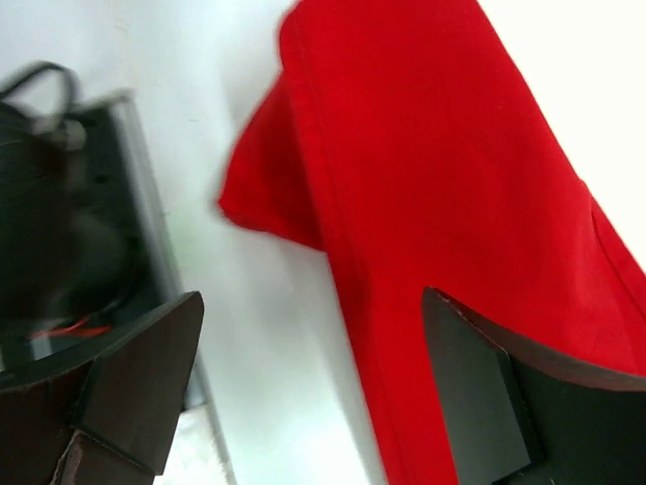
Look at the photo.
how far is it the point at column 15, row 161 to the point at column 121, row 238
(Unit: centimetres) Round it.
10 centimetres
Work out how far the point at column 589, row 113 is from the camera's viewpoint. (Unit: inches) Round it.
10 inches
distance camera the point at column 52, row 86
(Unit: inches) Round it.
11 inches
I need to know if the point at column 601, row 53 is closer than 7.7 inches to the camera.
Nope
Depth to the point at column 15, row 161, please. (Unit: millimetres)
134 millimetres
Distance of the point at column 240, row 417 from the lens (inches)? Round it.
9 inches
